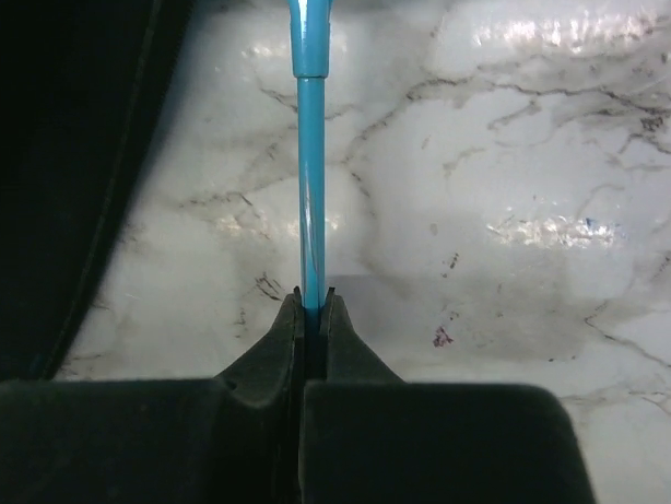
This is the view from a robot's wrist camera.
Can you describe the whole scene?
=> Two dark gripper fingers reach in from the bottom of the view and close around a slim blue rod that widens near the top. Behind it is a glossy white surface with grey marble veining, a few small reddish marks and bright reflections. A large black shape fills the left side.
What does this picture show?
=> A dark gripper holds a thin blue rod with a thicker end above a white, marble-patterned surface.
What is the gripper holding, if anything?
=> A thin blue rod
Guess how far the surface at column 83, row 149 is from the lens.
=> ~0.159 m
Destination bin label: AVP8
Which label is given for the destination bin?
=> The destination bin label is AVP8.
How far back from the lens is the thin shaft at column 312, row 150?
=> ~0.112 m
